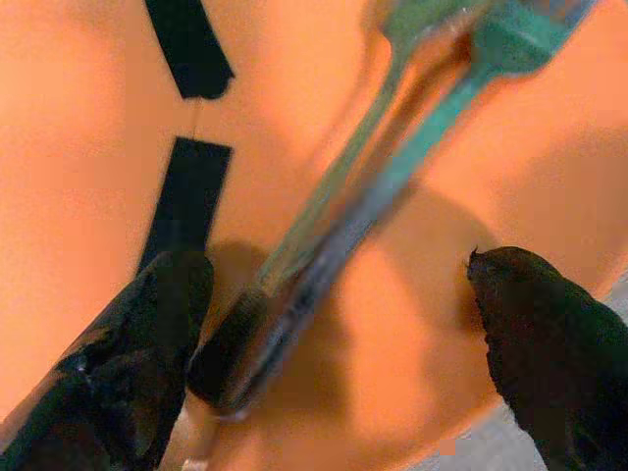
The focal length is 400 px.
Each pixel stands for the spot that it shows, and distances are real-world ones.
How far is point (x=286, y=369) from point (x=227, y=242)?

Approx. 3.7 centimetres

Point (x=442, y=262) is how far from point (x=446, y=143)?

Approx. 3.2 centimetres

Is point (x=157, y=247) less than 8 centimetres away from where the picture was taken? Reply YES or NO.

NO

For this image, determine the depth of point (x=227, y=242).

Approx. 10.8 centimetres

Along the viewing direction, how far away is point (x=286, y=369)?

Approx. 9.6 centimetres

